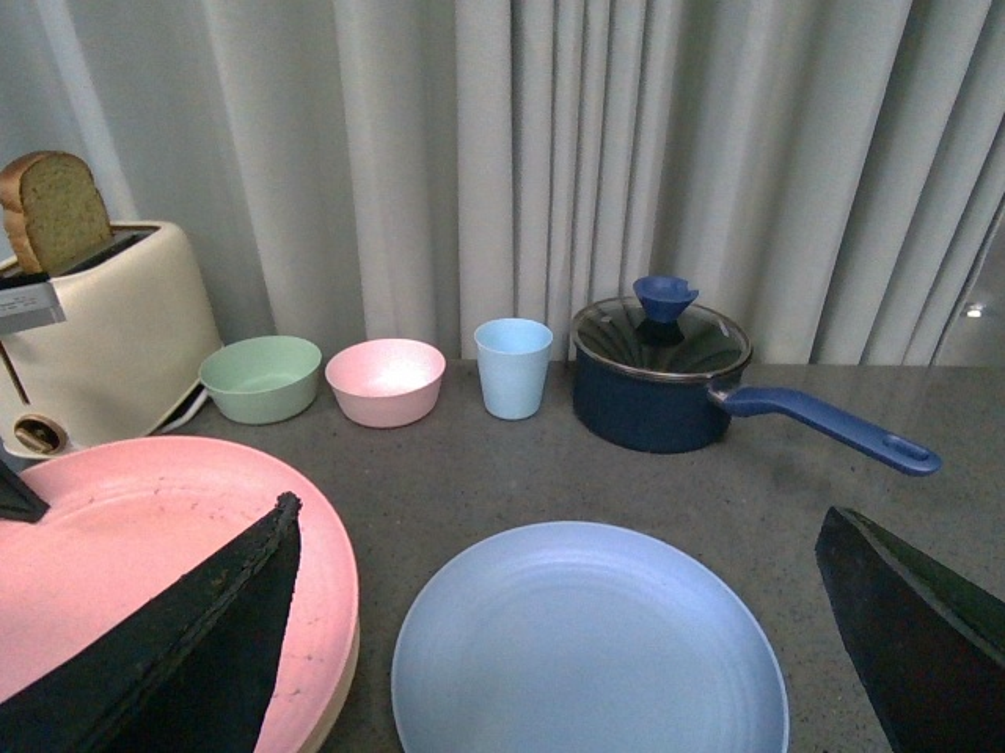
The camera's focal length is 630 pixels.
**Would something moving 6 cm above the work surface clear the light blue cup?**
No

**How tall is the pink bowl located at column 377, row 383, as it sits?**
It's 4.0 cm tall.

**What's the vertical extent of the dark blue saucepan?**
It's 12.8 cm tall.

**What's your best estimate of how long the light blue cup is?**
I'd say 10.4 cm.

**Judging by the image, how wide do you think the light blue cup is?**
About 6.6 cm, judging by the image.

